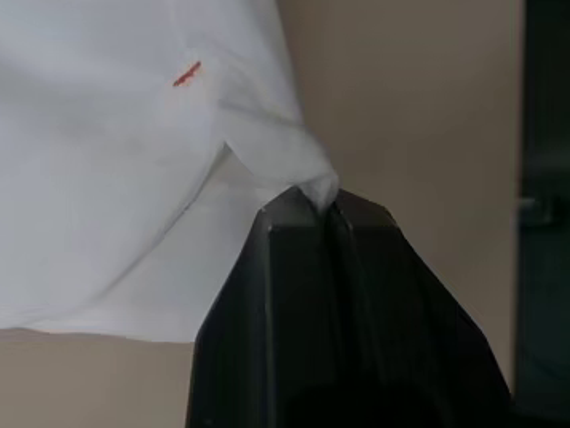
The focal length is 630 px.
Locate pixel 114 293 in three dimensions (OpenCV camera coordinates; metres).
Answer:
(-0.036, 0.017, 0.134)

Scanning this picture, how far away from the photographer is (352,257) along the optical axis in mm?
74

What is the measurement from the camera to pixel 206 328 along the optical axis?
6.9 cm

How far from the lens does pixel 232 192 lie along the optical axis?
0.397ft

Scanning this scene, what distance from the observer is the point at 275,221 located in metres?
0.080

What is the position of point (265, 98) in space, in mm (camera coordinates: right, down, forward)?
(-3, -21, 111)

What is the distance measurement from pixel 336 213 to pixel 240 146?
1.21 inches

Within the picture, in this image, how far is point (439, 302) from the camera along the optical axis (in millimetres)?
71

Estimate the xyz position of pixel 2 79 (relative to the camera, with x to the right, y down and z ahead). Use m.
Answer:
(-0.065, -0.031, 0.141)

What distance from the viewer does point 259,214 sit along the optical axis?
8.4 cm

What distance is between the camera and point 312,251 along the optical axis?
0.243 feet

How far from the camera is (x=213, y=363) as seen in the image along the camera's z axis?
0.214 feet

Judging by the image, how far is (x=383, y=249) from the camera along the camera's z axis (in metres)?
0.075
